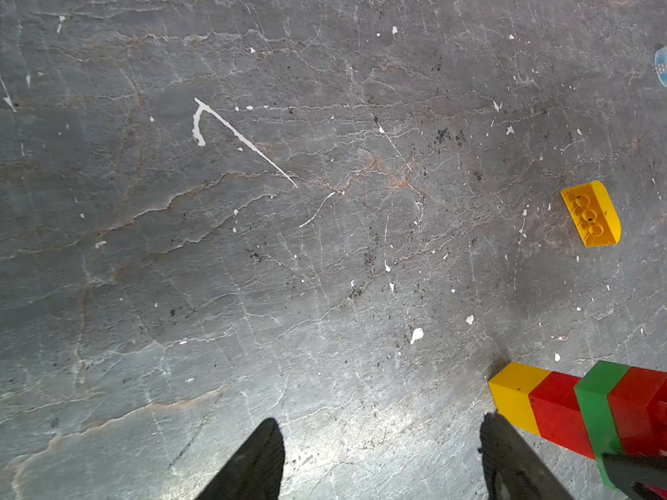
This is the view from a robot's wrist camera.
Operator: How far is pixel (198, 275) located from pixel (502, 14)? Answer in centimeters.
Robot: Approx. 34 cm
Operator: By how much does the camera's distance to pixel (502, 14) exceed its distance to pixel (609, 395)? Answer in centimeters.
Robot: Approx. 14 cm
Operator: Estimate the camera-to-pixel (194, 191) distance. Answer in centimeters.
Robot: Approx. 20 cm
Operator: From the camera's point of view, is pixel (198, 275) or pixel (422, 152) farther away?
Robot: Pixel (422, 152)
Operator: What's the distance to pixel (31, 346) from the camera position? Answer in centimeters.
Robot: Approx. 17 cm
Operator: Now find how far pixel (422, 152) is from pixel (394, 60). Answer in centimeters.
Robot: Approx. 7 cm
